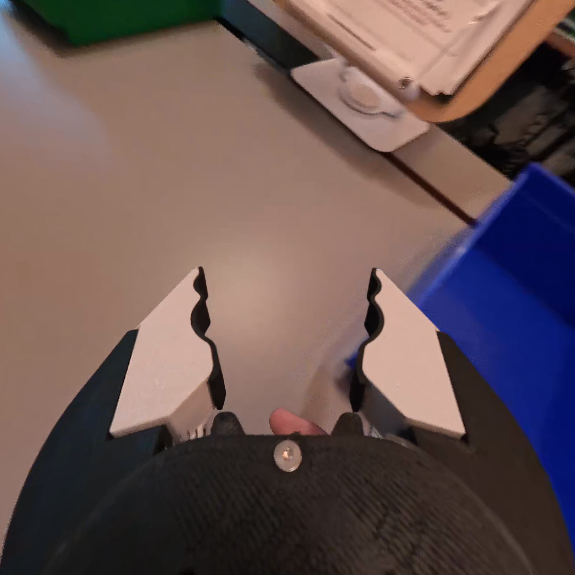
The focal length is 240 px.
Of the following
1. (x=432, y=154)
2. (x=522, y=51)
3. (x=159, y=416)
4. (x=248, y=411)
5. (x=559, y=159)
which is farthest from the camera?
(x=559, y=159)

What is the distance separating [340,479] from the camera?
4.6cm

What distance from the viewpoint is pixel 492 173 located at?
0.42 meters

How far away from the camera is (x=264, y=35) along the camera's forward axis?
452 millimetres

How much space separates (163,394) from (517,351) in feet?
1.22

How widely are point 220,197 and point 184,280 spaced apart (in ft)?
0.66

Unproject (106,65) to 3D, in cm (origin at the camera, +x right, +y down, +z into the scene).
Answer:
(-24.8, -30.4, 33.1)

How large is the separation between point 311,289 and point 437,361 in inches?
7.40

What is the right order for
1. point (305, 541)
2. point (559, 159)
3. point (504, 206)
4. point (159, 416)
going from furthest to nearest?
point (559, 159) > point (504, 206) > point (159, 416) > point (305, 541)

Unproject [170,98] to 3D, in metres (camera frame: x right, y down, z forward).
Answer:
(-0.161, -0.261, 0.332)

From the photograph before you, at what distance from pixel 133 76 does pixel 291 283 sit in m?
0.37

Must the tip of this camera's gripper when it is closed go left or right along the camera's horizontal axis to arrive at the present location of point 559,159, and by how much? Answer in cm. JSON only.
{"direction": "right", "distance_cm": 215.2}

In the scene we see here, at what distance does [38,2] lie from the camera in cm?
28.6

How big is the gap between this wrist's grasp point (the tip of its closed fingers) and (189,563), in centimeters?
13.0

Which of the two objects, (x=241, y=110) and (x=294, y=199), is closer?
(x=294, y=199)

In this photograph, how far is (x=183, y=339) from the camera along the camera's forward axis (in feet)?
0.27

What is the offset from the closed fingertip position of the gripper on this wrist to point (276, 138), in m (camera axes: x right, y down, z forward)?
(-0.015, -0.198, 0.192)

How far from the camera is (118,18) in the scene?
33.8 cm

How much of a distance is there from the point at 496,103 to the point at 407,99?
175.8 cm

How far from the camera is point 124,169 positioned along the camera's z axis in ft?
0.89

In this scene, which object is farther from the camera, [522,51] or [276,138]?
[276,138]

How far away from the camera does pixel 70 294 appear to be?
0.21m

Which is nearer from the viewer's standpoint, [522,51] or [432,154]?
[522,51]

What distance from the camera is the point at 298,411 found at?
8.22 inches

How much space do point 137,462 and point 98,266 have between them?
230mm

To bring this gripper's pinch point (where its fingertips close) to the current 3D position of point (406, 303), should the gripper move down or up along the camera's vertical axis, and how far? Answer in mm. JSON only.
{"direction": "down", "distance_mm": 21}

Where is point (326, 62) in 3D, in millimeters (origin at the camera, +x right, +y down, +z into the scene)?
(74, -423, 454)
